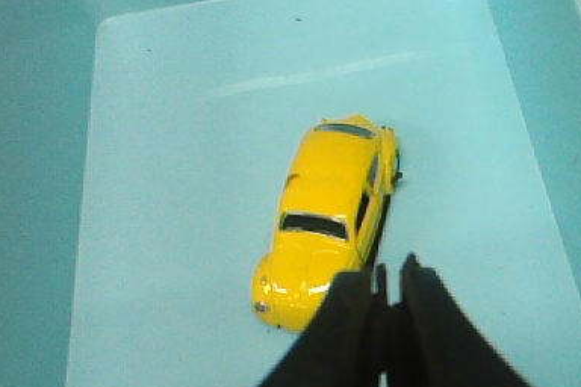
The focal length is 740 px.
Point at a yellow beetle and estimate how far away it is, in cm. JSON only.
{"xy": [344, 173], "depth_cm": 30.9}
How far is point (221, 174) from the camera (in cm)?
36.1
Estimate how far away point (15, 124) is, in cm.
30.9
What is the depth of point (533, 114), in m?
0.349
